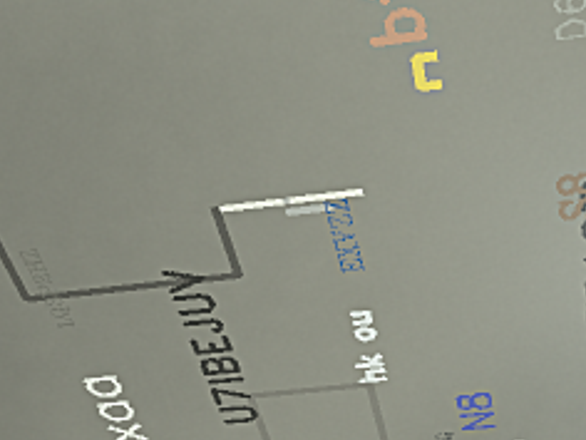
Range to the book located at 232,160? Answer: Approx. 15.3 cm
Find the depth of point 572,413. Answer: Approx. 18.4 cm
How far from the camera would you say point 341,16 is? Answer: Approx. 13.7 cm
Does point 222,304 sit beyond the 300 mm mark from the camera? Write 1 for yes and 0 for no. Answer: 0
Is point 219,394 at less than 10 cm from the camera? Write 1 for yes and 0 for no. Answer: 0
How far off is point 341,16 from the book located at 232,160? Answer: Approx. 2.7 cm
